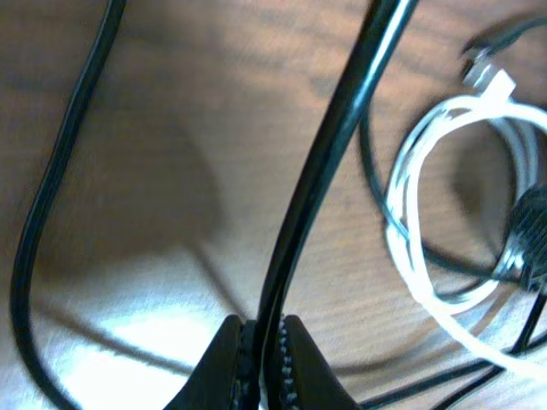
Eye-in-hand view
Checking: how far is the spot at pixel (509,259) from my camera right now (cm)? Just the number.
19.7
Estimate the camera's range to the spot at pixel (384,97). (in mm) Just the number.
153
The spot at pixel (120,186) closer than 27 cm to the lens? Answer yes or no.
Yes.
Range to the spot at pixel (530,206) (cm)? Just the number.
16.5
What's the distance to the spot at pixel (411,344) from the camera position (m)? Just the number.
0.174
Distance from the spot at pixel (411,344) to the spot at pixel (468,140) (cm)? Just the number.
10.0
